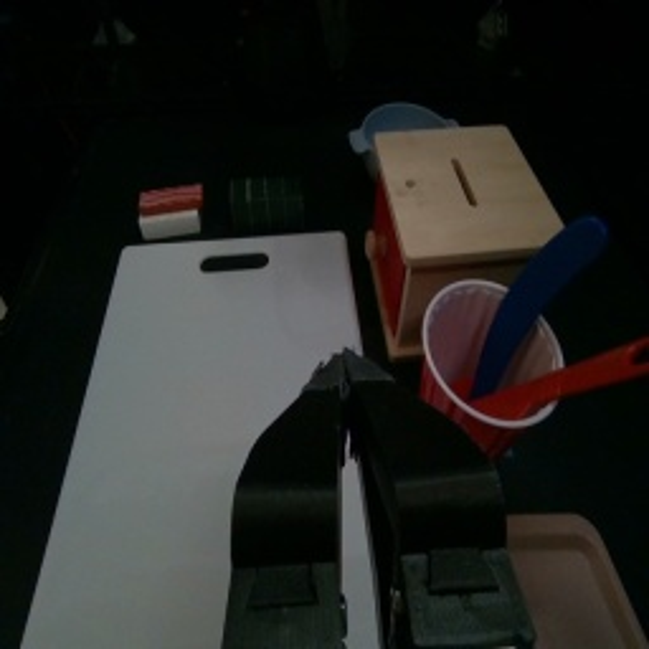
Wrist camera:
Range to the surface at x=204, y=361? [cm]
39.8
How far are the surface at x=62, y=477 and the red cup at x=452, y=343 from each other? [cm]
33.8
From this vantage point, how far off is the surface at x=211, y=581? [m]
0.294
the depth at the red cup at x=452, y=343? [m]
0.327
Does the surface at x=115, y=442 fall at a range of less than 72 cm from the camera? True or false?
True
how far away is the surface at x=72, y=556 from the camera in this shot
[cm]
30.0
